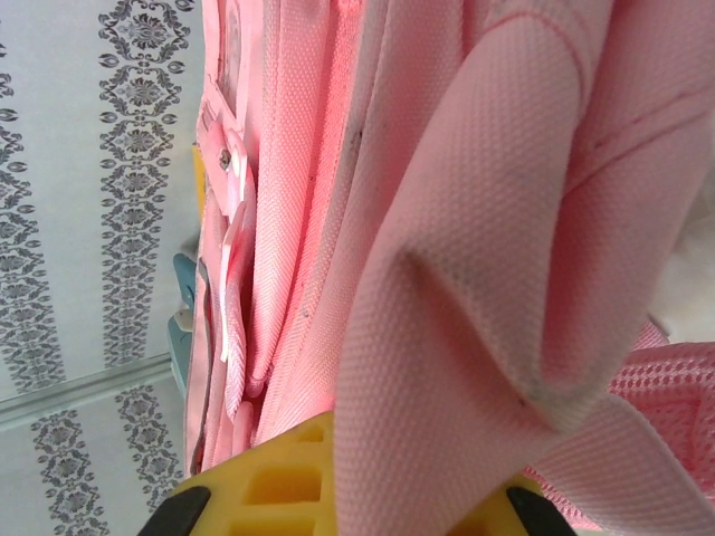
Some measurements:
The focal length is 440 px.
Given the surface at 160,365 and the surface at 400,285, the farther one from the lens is the surface at 160,365.
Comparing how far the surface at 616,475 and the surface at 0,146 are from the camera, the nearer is the surface at 616,475.
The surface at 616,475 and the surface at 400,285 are 0.05 m apart.
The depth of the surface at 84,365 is 0.77 m.
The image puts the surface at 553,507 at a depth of 0.06 m.
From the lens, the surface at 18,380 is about 0.70 m away.
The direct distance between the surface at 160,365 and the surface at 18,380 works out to 0.24 m.
